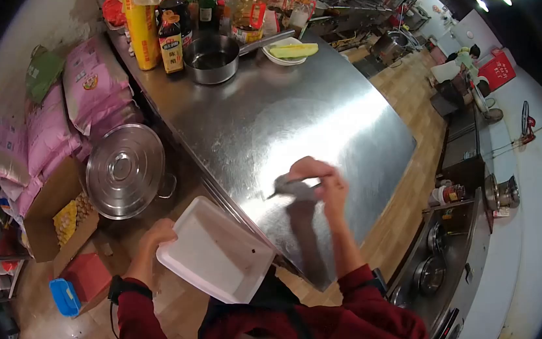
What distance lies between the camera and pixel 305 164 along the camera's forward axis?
1.505 ft

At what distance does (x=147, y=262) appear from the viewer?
14.42 inches

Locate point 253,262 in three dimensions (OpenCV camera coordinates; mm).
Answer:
(-59, 314, 630)

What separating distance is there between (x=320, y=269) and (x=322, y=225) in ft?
0.392

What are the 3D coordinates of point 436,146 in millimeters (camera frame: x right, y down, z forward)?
(2342, -374, 2098)

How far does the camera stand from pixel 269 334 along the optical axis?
0.646ft

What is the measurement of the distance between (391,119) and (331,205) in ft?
1.958

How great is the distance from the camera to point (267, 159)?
533 mm

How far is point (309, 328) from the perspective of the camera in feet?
0.614

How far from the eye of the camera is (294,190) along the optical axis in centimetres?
52.6

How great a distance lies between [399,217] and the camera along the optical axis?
5.116 ft

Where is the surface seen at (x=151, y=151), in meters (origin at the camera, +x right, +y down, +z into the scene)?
(-0.523, -0.088, 0.768)

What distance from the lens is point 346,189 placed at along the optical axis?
1.373ft

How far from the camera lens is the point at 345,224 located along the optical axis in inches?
15.57
